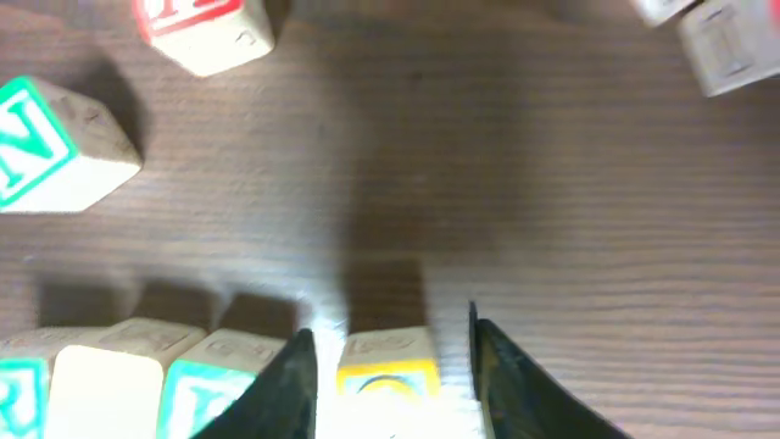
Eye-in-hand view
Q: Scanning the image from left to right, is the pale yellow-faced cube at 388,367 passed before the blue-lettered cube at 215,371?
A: No
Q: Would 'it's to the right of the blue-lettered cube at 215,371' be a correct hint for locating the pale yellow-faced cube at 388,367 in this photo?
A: Yes
